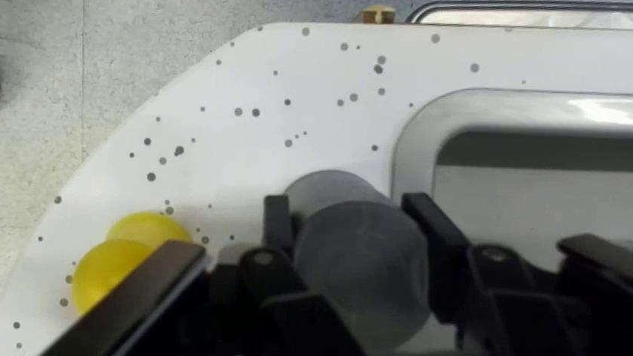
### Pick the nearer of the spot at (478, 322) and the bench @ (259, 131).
The spot at (478, 322) is closest.

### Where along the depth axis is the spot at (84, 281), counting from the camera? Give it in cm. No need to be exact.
Around 16 centimeters.

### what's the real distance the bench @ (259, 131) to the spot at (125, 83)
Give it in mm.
Somewhere around 604 millimeters.

